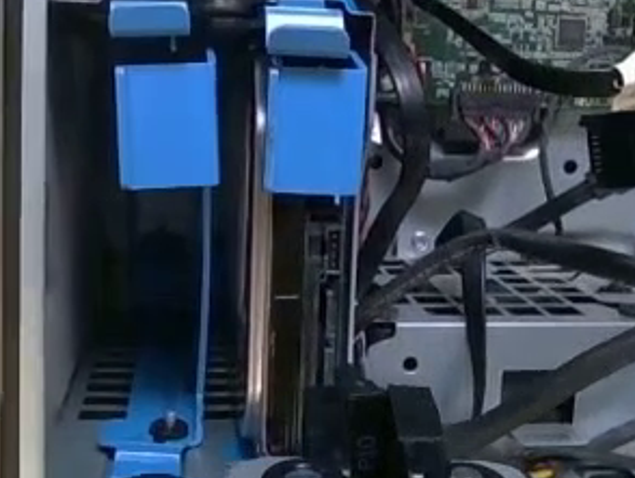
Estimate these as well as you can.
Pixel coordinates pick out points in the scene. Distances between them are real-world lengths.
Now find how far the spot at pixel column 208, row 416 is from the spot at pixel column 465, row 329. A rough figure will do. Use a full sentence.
A string stretched from the spot at pixel column 465, row 329 to the spot at pixel column 208, row 416 would measure 0.08 m.
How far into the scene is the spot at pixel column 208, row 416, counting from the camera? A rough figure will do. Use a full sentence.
The spot at pixel column 208, row 416 is at a depth of 0.23 m.
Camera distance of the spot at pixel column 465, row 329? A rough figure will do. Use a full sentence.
The camera sees the spot at pixel column 465, row 329 at a depth of 0.26 m.
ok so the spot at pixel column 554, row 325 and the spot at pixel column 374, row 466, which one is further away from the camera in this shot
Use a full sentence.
In this photo, of the spot at pixel column 554, row 325 and the spot at pixel column 374, row 466, the more distant one is the spot at pixel column 554, row 325.
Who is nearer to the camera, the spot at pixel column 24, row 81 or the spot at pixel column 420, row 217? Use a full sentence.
Between the spot at pixel column 420, row 217 and the spot at pixel column 24, row 81, the nearer to the camera turns out to be the spot at pixel column 24, row 81.
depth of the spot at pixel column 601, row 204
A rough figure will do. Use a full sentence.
Judging by eye, the spot at pixel column 601, row 204 is 0.36 m from the camera.
